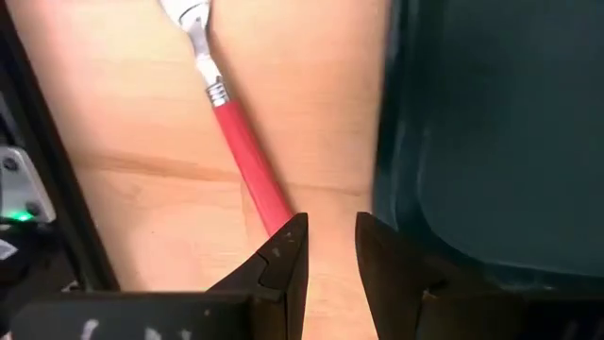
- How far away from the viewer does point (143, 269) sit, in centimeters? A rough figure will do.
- 22 centimeters
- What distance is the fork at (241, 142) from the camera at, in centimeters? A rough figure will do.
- 15 centimeters
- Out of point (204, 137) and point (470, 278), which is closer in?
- point (470, 278)
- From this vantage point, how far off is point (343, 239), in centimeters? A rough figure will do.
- 17 centimeters
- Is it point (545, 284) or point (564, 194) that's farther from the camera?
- point (545, 284)
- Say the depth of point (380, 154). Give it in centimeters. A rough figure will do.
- 14 centimeters
